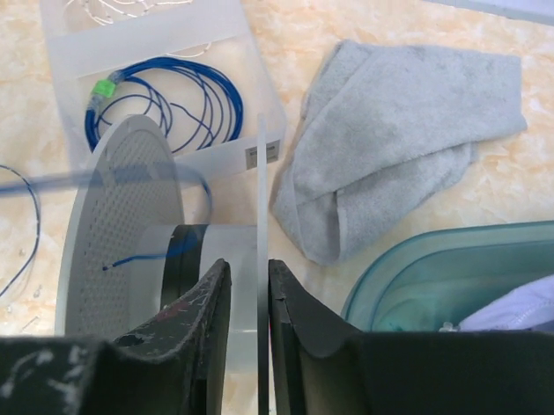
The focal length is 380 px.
### Ignoring left-right and up-down, how far ahead of the fingers along the gripper's pointing direction is the grey cloth at (404, 105)?
195 mm.

### Measure the sideways offset of the grey cloth at (404, 105) from the jaws.
125 mm right.

